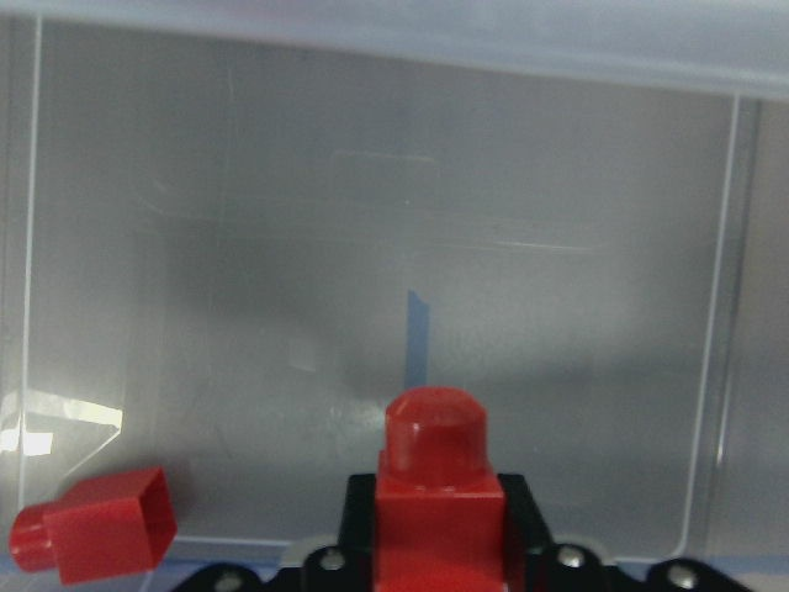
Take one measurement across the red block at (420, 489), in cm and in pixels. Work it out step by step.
Real size ≈ 3.4 cm
Edges: (376, 489), (502, 491)
Apparent size = √((502 - 376)² + (491 - 489)²) = 126 px
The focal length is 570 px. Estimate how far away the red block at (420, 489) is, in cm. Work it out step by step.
Distance = focal length × real size / apparent size = 570 × 3.4 / 126 = 15.4 cm
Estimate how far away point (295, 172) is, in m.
0.248
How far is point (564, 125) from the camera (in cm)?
25.7
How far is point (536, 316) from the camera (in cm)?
26.2
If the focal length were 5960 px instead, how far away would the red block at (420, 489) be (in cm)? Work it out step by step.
Distance = focal length × real size / apparent size = 5960 × 3.4 / 126 = 160.8 cm
